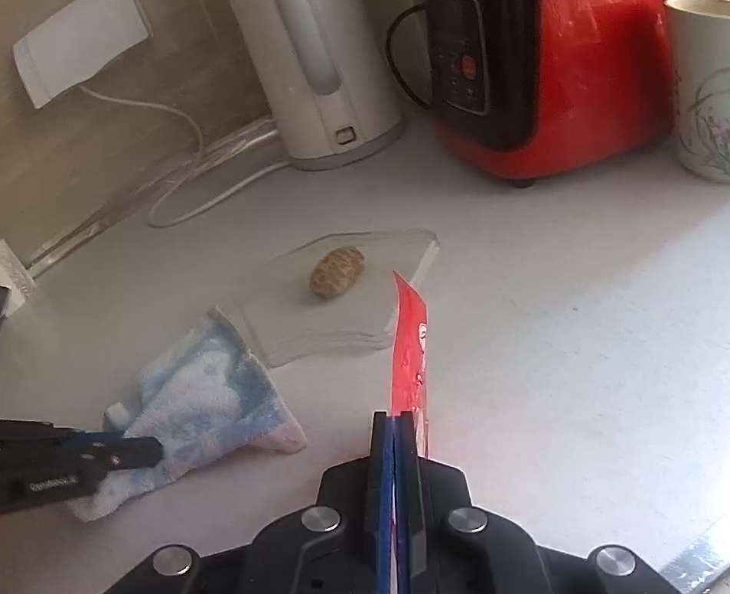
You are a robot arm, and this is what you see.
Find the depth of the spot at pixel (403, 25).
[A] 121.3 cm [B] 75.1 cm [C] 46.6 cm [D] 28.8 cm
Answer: [C]
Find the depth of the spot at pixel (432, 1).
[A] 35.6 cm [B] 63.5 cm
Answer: [A]
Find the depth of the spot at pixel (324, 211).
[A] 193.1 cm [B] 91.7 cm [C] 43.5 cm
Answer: [C]
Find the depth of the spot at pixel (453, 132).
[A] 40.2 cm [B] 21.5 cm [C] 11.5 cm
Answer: [A]
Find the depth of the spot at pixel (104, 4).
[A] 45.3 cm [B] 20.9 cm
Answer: [A]
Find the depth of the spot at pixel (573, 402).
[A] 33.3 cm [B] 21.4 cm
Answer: [B]
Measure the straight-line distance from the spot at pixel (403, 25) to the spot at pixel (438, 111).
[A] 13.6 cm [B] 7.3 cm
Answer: [A]
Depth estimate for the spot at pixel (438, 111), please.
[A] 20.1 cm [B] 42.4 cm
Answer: [B]
